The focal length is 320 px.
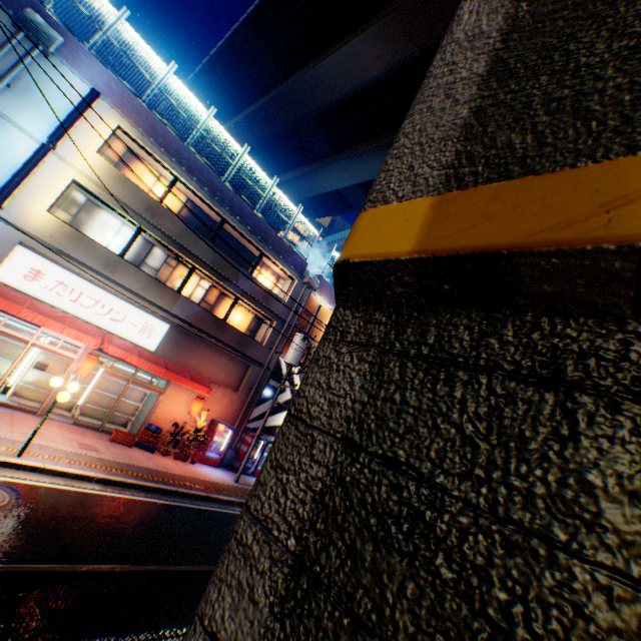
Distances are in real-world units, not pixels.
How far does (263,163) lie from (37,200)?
26.0 m

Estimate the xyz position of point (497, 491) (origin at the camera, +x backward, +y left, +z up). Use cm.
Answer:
(-85, -47, -45)

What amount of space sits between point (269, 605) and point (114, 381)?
57.0 feet

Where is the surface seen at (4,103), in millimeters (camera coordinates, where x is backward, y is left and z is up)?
(-10758, 10607, 7278)

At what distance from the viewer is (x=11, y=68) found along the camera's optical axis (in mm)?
10570

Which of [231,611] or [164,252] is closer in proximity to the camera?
[231,611]

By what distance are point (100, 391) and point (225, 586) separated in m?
16.6

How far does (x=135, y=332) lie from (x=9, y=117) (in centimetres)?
847

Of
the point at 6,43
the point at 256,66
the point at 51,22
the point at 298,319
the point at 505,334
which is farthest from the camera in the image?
the point at 256,66

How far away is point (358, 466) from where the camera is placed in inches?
44.1

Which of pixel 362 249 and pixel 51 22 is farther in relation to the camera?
pixel 51 22

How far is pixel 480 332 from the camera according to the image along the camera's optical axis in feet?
3.59

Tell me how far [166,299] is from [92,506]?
28.9 ft

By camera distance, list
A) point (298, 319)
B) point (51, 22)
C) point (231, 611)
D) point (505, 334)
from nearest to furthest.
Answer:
point (505, 334) → point (231, 611) → point (51, 22) → point (298, 319)

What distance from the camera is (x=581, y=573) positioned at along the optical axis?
27.1 inches

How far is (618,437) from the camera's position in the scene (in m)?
0.76

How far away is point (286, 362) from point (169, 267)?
7.45 meters

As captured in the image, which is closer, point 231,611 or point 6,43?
point 231,611

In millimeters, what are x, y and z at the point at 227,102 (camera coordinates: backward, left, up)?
(-28922, 8360, 19658)

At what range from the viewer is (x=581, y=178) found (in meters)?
1.01

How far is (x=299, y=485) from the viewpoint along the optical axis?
1.23m

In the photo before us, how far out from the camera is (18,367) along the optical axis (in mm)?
12586

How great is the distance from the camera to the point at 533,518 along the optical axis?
78cm
